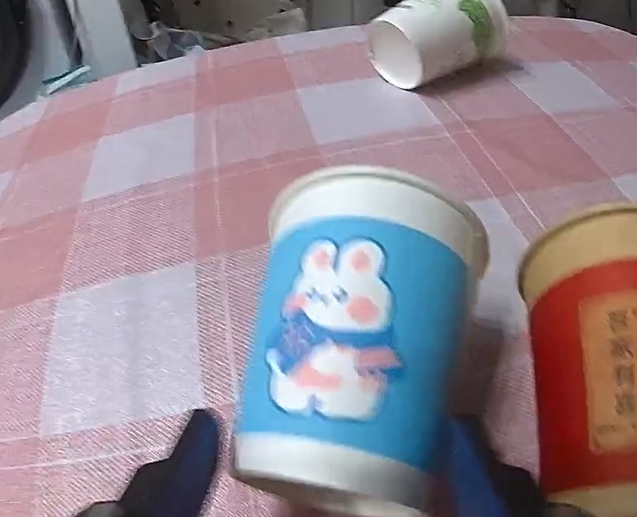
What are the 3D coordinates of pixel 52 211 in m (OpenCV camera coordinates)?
(-0.179, -0.034, 0.293)

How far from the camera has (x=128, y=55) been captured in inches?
50.15

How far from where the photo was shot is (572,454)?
0.111 meters

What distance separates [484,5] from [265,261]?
0.846 feet

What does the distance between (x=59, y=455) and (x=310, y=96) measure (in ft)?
0.957

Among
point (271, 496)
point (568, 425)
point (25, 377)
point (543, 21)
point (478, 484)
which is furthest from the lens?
point (543, 21)

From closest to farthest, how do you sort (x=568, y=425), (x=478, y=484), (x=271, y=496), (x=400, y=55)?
1. (x=478, y=484)
2. (x=568, y=425)
3. (x=271, y=496)
4. (x=400, y=55)

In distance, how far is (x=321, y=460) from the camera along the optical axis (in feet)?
0.346

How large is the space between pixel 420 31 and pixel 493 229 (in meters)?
0.161

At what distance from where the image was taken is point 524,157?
0.917ft

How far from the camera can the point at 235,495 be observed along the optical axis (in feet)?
0.518

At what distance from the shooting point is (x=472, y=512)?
89 millimetres

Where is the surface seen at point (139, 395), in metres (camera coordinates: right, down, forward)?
(-0.076, 0.057, 0.190)

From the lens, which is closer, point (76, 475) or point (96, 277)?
point (76, 475)

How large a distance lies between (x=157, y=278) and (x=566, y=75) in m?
0.364

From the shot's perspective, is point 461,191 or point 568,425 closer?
point 568,425

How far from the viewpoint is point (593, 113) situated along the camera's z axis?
31.7 cm

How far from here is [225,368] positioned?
0.196m

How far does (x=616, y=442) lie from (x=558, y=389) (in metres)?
0.026

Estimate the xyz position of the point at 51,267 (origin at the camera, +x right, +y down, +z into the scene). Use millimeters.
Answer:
(-156, 3, 254)

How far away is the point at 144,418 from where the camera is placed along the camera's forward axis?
183 mm

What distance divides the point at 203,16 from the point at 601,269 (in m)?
1.984
